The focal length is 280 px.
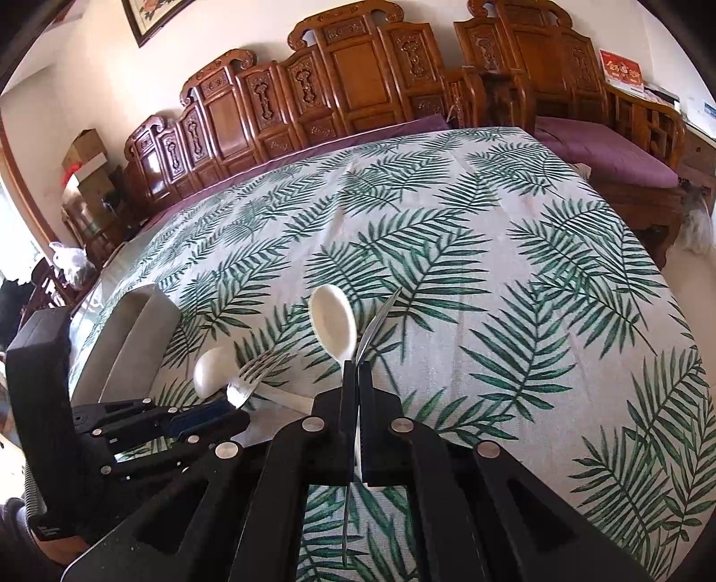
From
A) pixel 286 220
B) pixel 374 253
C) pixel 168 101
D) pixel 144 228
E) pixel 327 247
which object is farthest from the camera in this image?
pixel 144 228

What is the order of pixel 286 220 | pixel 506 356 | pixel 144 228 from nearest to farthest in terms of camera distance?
1. pixel 506 356
2. pixel 286 220
3. pixel 144 228

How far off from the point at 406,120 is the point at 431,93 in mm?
164

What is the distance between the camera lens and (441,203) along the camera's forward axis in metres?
0.290

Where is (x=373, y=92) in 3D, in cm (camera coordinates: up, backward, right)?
(87.2, -90.0, 7.1)

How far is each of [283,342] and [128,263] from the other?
72.4 cm

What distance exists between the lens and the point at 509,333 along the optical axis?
0.168 meters

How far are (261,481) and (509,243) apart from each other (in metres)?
0.252

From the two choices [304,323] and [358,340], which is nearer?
[358,340]

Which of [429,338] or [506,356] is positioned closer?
[506,356]

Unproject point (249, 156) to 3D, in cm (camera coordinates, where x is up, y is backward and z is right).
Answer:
(72.8, -117.2, -53.4)

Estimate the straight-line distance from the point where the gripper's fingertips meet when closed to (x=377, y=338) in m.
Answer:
0.071

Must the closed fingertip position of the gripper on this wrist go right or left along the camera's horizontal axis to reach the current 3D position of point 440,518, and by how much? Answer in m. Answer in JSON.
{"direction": "right", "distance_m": 0.017}

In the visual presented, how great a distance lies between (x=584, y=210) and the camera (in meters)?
0.218

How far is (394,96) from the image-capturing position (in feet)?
2.941

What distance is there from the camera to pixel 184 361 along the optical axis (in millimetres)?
244

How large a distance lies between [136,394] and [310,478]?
27.0cm

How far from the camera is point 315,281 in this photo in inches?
10.29

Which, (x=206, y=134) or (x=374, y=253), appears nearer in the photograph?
(x=374, y=253)

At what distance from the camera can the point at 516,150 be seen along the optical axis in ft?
1.135

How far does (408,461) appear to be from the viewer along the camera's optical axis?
0.067 m

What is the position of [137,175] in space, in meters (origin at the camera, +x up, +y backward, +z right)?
(0.883, -1.311, -1.524)

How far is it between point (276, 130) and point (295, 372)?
126.3 cm

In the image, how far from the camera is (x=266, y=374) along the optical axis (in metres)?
0.195

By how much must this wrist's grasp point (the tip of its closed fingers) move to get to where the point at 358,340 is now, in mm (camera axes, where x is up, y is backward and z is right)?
(8, -72, 0)

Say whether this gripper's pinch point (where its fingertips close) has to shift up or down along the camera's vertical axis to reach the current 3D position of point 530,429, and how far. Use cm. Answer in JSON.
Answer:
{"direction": "down", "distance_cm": 3.6}

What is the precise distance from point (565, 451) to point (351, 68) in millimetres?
1305
